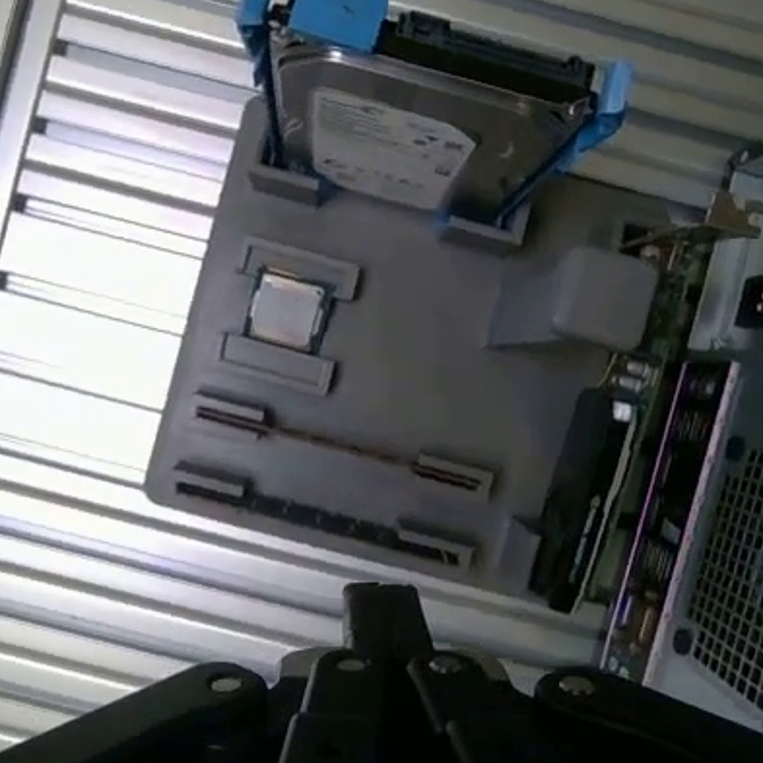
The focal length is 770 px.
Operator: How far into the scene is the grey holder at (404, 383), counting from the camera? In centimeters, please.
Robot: 37.3 centimeters
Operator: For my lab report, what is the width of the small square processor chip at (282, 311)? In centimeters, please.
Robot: 3.5 centimeters
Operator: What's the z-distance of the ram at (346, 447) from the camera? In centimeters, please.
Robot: 37.0 centimeters
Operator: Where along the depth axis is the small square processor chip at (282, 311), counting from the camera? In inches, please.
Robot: 14.4 inches
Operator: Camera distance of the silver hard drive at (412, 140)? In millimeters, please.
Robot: 277 millimeters
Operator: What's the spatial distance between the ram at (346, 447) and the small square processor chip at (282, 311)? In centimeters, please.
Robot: 7.2 centimeters
